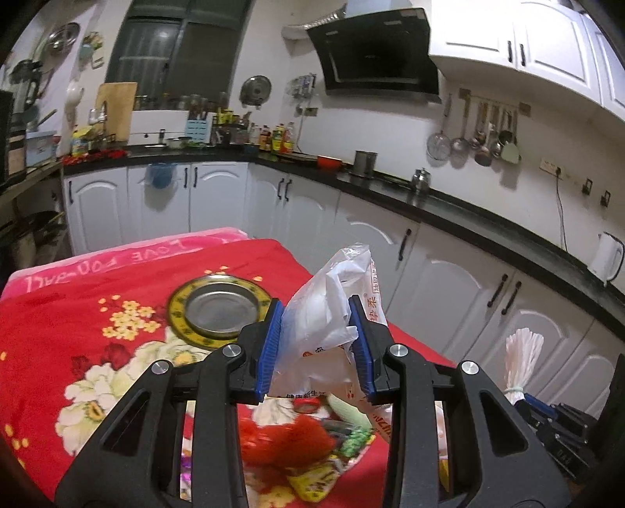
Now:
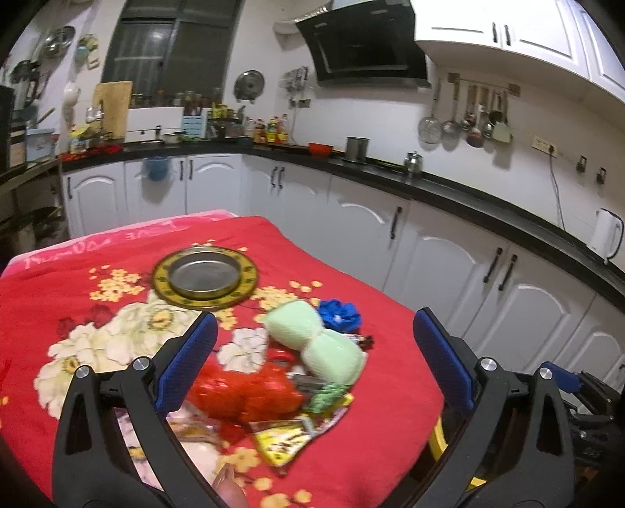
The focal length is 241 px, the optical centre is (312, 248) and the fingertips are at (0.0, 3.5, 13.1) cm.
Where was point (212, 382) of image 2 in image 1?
[255, 440]
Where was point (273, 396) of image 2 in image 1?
[307, 444]
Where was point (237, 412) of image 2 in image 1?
[275, 460]
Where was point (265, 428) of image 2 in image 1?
[302, 472]
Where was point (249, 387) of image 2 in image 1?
[289, 440]
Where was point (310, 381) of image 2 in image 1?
[338, 425]
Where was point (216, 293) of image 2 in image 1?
[236, 332]
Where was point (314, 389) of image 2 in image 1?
[344, 434]
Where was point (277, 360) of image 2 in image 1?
[303, 405]
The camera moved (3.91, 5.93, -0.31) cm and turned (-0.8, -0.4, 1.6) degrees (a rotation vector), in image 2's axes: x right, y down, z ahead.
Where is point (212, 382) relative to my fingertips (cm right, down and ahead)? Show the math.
In image 1: (255, 440)
Lens distortion: too large to triangulate
Depth: about 16.8 cm
Right of the camera: about -8.5 cm
Down from the camera: about 11.3 cm
From the fingertips = (right, down, depth) - fingertips = (-8.5, 11.3, 16.8) - (0.0, 3.5, 13.1) = (-8.5, 7.8, 3.7) cm
Between the fingers? no
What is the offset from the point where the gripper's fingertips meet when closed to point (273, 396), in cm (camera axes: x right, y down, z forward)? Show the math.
In image 1: (307, 444)
Lens distortion: too large to triangulate
Depth: about 17.8 cm
Right of the camera: about -3.4 cm
Down from the camera: about 12.8 cm
From the fingertips = (right, down, depth) - fingertips = (-3.4, 12.8, 17.8) - (0.0, 3.5, 13.1) = (-3.4, 9.3, 4.7) cm
Between the fingers? no
